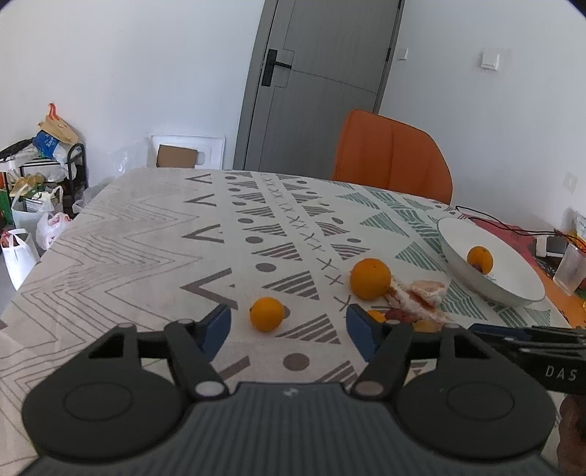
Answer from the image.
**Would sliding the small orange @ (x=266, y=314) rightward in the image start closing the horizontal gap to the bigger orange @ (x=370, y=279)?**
Yes

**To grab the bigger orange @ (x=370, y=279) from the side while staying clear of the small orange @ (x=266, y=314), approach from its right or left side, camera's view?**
Right

